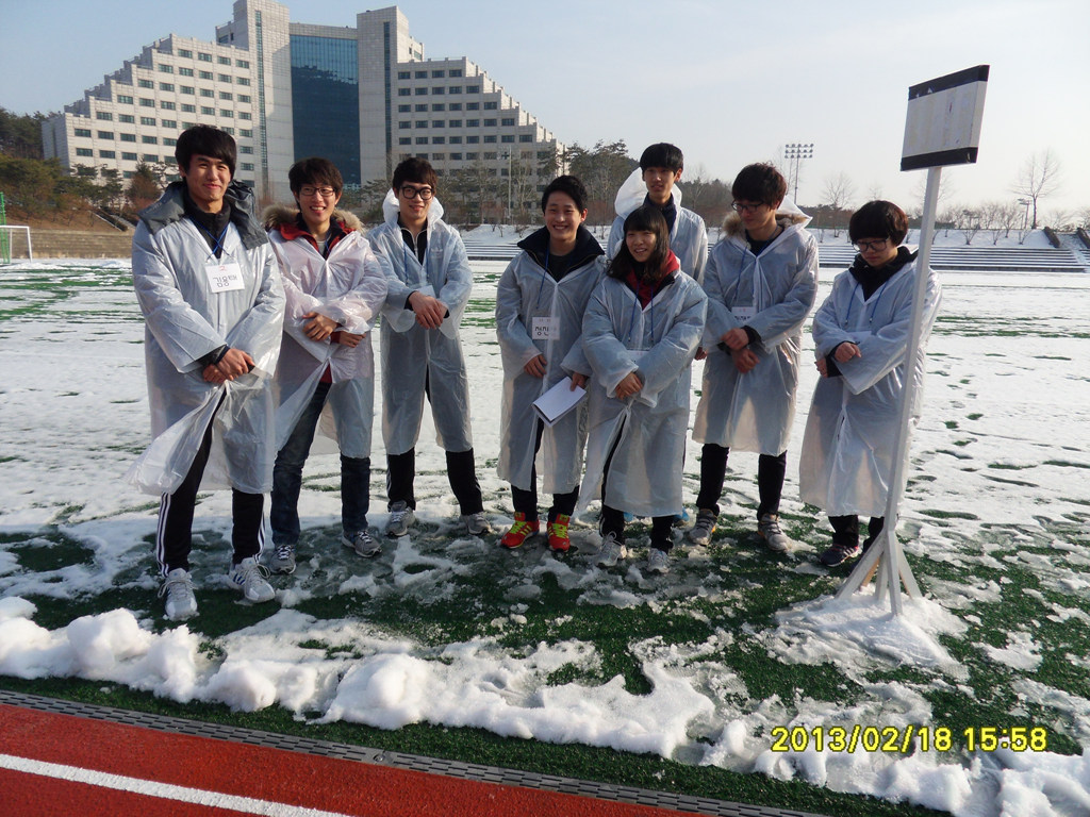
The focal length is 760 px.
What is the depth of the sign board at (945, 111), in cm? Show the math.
Endpoints: (947, 74), (947, 167)
Physical size ≈ 32.6 cm
Size in pixels = 167 - 74 = 93 px
Depth = focal length · physical size / size in pixels = 760 · 32.6 / 93 = 266.4 cm
